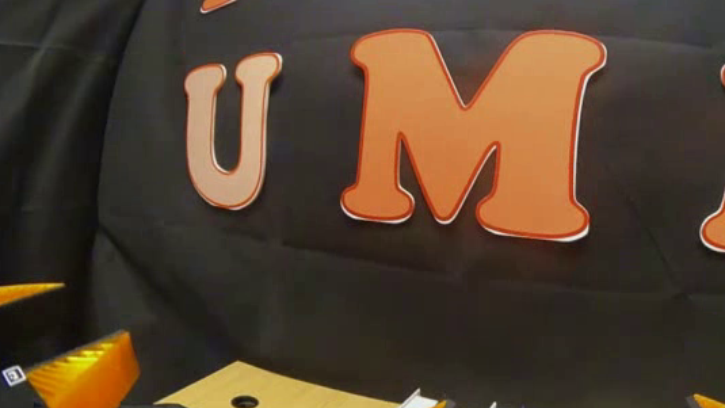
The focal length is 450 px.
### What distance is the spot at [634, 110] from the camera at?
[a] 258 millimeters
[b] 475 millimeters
b

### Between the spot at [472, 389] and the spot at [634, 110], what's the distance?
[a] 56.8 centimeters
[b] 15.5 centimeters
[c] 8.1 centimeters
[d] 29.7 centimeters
a

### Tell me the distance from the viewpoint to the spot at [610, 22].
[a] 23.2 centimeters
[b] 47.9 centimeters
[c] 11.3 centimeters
b

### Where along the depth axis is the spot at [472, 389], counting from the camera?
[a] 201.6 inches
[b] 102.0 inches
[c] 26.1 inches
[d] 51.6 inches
c

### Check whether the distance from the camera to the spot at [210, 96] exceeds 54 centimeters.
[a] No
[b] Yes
b

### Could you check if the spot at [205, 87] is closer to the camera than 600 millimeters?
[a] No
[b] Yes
a

